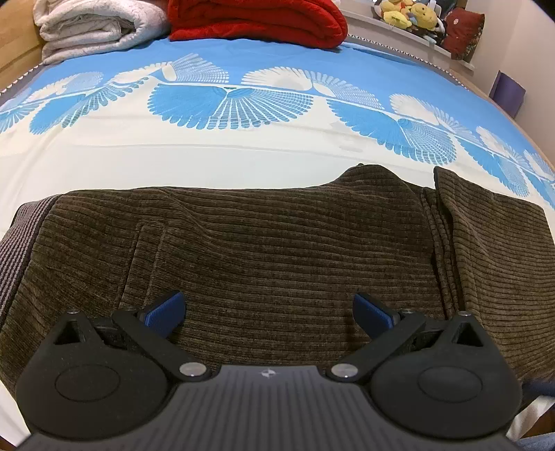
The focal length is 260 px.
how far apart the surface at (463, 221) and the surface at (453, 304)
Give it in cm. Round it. About 8 cm
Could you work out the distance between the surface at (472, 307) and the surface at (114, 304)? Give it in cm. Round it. About 27 cm
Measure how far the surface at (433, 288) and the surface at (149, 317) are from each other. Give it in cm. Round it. About 21 cm
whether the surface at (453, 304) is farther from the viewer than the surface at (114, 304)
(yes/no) Yes
